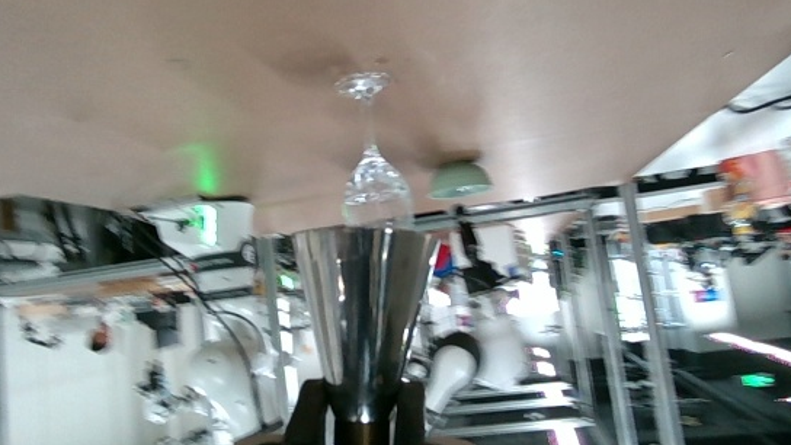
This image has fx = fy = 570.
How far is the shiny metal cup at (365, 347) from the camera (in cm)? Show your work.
Actual span ≈ 4.9 cm
Edge pixels: (365, 227), (365, 422)
Span in the image = 422 - 227 = 195 px
Distance = focal length · actual span / span in the image = 570 · 4.9 / 195 = 14.3 cm
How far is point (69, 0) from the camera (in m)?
0.406
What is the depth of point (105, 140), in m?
0.719
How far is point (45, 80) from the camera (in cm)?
52.6
